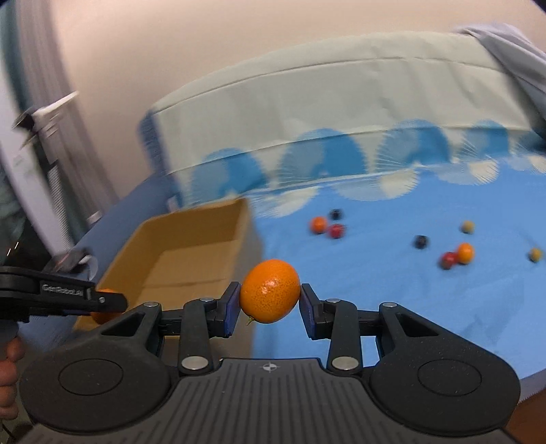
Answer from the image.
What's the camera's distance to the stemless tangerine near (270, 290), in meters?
0.124 m
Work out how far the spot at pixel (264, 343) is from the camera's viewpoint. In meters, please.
0.379 m
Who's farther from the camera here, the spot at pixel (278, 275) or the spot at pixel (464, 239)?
the spot at pixel (464, 239)
